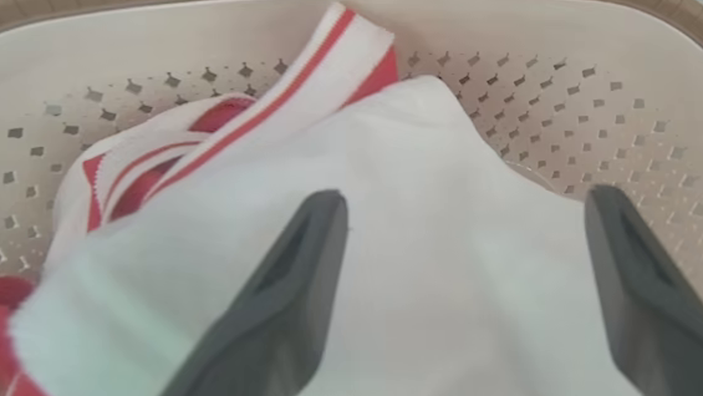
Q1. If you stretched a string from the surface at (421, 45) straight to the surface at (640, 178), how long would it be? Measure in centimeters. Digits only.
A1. 12.6

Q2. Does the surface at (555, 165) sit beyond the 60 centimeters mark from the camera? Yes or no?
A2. no

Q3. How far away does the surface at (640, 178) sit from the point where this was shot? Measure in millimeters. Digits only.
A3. 273

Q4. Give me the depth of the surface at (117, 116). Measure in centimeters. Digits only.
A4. 23.1

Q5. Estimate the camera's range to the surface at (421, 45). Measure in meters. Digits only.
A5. 0.244

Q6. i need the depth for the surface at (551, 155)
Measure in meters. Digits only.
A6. 0.297

